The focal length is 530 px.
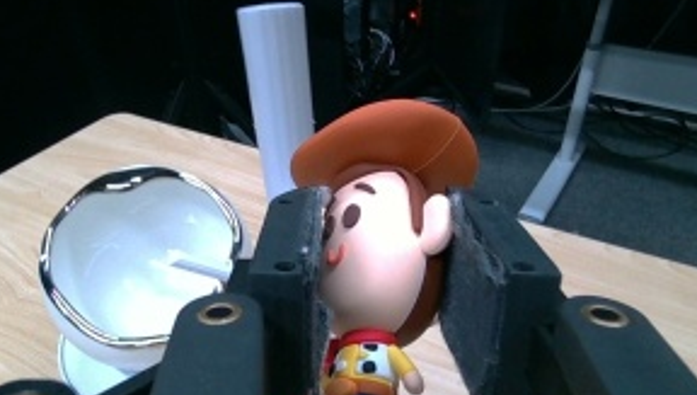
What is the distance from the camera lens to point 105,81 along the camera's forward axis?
4.198 ft

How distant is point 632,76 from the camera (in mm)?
1449

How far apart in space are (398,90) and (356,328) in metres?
1.87

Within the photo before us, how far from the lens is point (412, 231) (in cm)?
9.9

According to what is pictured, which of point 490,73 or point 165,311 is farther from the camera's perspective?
point 490,73

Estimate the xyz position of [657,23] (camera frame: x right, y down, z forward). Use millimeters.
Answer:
(897, -506, 1552)

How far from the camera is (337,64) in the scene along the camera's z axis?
1.62 metres

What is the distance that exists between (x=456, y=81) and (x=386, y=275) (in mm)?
1793

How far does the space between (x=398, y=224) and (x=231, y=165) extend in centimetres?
49.9

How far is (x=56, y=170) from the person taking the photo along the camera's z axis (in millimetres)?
586

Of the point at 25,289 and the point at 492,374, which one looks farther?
the point at 25,289

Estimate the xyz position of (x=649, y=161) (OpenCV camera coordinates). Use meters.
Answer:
(0.943, -0.113, 1.660)

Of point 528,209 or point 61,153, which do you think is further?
point 528,209

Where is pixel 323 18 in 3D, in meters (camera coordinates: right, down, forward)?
(-0.074, -0.519, 1.540)

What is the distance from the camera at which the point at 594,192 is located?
1.53 metres

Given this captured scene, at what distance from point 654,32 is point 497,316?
1799 mm

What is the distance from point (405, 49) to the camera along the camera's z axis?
6.258ft

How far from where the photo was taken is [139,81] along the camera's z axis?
1.38 meters

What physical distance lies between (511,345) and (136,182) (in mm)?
298

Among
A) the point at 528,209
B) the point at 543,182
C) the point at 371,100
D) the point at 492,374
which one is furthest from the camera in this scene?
the point at 371,100

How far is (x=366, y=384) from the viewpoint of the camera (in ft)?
0.27

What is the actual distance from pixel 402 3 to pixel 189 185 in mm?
1686

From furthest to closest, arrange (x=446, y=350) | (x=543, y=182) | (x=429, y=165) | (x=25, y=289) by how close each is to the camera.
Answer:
(x=543, y=182), (x=25, y=289), (x=446, y=350), (x=429, y=165)
